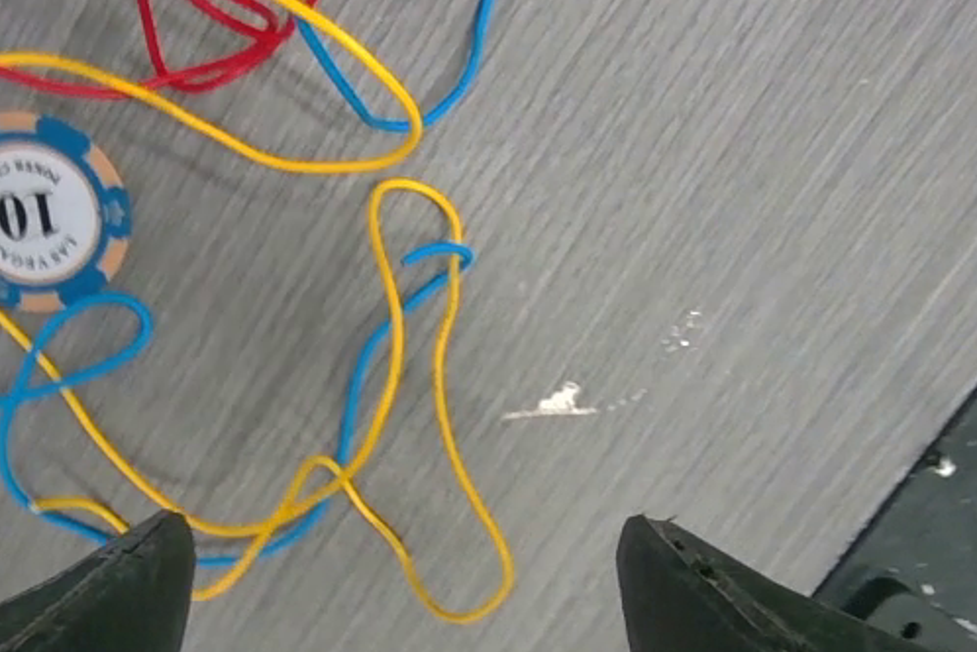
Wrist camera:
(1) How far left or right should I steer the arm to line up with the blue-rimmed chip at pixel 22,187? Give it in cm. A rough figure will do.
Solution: Left: 8 cm.
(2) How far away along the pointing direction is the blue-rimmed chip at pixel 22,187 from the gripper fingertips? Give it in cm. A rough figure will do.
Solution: 7 cm.
